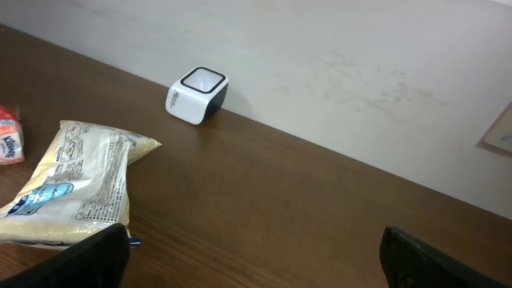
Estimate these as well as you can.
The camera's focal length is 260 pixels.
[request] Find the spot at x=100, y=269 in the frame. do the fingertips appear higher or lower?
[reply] higher
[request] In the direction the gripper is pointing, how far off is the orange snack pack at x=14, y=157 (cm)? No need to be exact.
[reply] 20
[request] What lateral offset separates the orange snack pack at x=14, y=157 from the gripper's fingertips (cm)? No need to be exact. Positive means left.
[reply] 29
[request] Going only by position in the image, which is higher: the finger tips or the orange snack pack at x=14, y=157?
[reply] the orange snack pack at x=14, y=157
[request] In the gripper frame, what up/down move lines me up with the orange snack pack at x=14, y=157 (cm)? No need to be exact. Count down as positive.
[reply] 7
